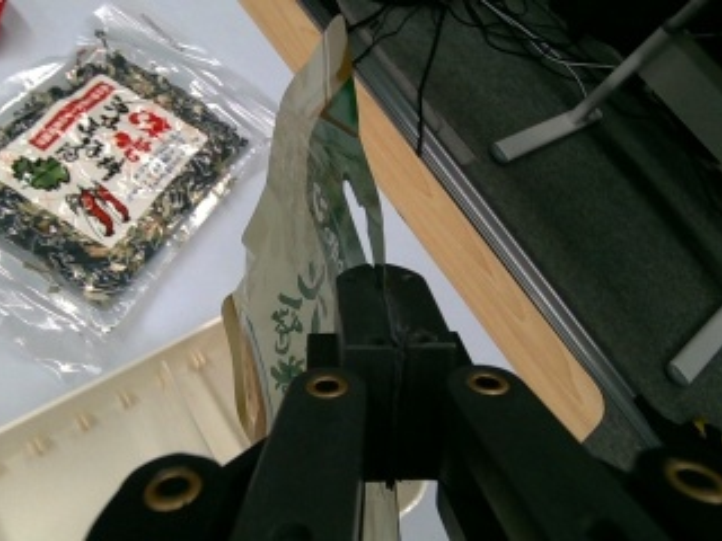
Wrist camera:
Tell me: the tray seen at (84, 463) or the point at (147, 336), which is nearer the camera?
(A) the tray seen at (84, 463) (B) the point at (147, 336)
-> (A) the tray seen at (84, 463)
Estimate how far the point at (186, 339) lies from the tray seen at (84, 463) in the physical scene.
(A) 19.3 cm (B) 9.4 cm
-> (B) 9.4 cm
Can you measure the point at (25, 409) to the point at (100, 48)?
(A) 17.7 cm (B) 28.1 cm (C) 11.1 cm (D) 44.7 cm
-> (B) 28.1 cm
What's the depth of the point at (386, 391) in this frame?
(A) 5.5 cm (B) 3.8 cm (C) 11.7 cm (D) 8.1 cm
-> (D) 8.1 cm
